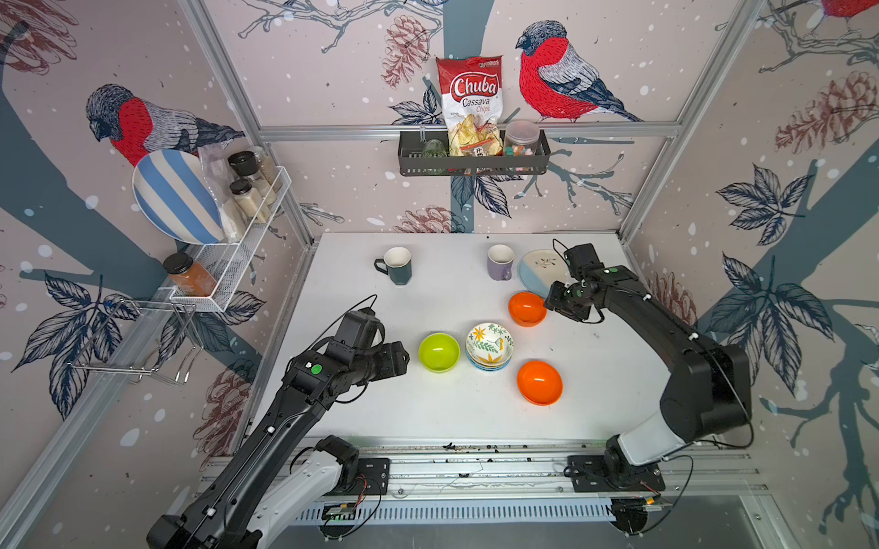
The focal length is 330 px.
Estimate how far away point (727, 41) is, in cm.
77.4
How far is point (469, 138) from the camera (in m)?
0.86
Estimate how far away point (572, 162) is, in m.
1.08
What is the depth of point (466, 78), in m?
0.79
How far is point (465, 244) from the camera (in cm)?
125.3
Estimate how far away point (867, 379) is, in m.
0.55
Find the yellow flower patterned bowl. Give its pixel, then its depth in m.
(488, 344), 0.903 m
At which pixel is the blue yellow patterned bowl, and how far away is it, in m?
(485, 368), 0.845 m
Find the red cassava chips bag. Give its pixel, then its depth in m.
(470, 86), 0.803 m
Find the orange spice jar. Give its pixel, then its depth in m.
(188, 277), 0.621 m
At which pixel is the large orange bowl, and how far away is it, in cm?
(539, 382), 85.9 cm
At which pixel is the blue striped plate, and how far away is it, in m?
(172, 188), 0.676 m
